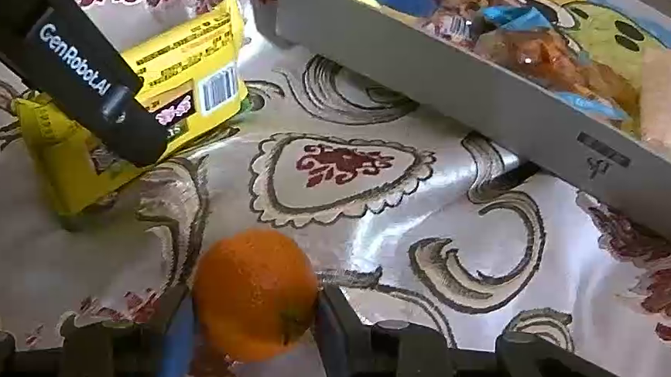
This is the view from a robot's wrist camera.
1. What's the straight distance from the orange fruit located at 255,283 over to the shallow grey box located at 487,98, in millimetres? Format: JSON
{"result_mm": 141}
